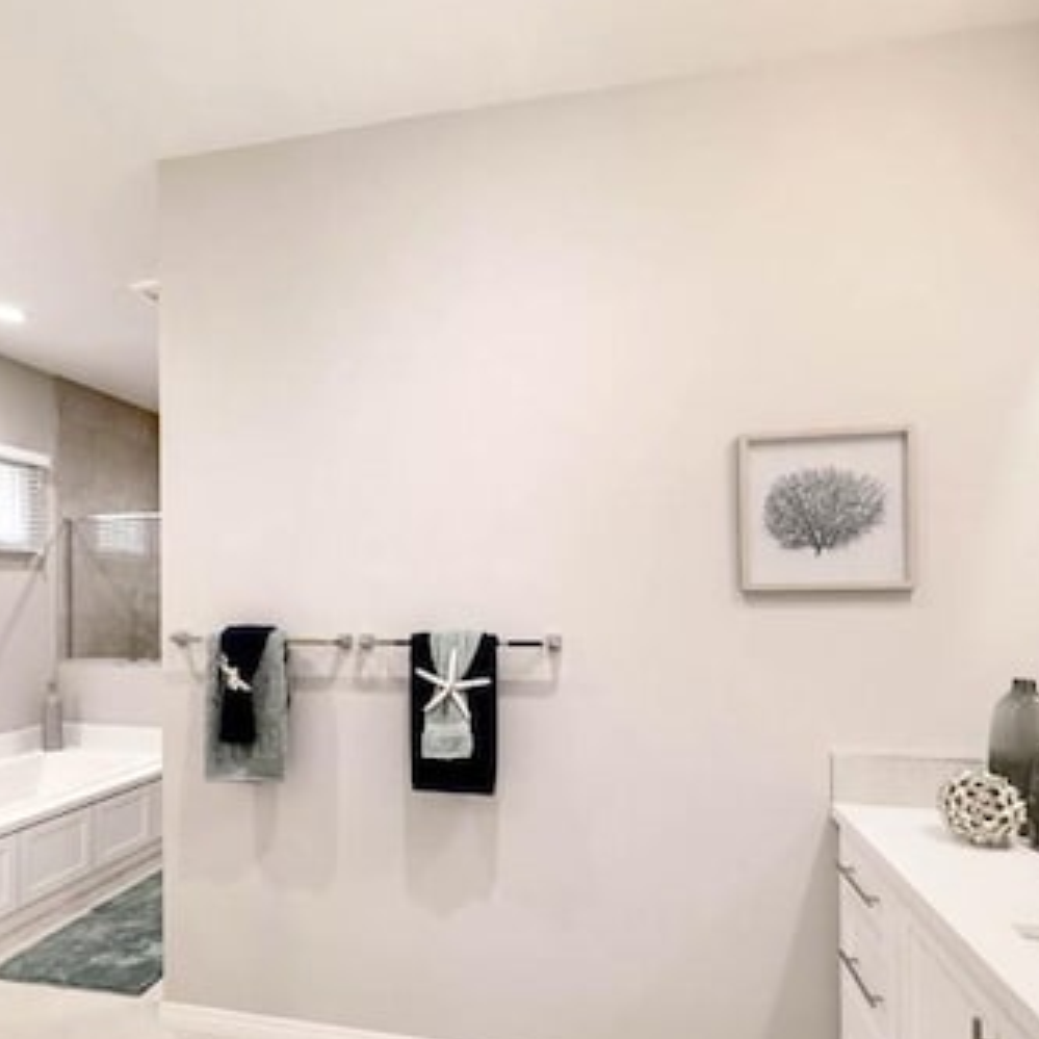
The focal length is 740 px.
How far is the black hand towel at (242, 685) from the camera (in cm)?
216.8
